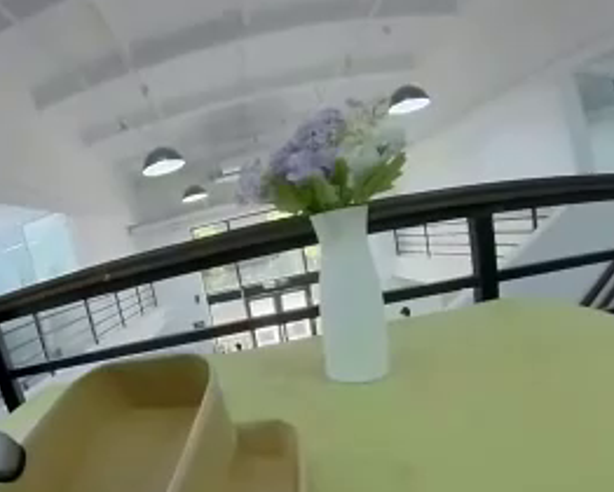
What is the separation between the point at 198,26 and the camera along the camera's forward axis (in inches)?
150.02

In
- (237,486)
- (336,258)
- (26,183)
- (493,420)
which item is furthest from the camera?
(26,183)

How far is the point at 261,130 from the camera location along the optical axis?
563.4 cm

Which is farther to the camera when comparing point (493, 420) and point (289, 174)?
point (289, 174)

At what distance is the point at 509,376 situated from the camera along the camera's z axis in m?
0.441

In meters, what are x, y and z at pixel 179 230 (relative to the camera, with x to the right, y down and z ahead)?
(-2.166, -0.330, 5.978)

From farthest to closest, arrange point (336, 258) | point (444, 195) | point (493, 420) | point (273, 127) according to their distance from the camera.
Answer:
point (273, 127), point (444, 195), point (336, 258), point (493, 420)

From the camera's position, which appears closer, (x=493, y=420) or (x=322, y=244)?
(x=493, y=420)

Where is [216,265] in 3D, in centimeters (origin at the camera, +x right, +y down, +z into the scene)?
(-20.9, 4.3, 82.9)

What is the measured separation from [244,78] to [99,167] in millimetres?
2610

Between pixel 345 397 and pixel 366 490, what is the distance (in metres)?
0.183

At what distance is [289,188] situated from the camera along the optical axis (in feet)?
1.487

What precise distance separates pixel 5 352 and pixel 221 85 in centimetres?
469.0

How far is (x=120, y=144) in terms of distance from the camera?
4.804m

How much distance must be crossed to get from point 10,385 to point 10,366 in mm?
59

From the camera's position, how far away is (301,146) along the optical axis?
44.9 cm

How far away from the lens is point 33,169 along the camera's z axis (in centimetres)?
358.2

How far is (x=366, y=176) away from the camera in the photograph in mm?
451

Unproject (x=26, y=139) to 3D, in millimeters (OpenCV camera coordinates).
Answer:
(-3199, -1524, 3470)

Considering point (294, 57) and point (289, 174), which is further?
point (294, 57)

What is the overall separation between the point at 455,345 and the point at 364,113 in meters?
0.371

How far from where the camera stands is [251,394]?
1.565 feet

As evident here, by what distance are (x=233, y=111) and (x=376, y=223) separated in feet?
15.824
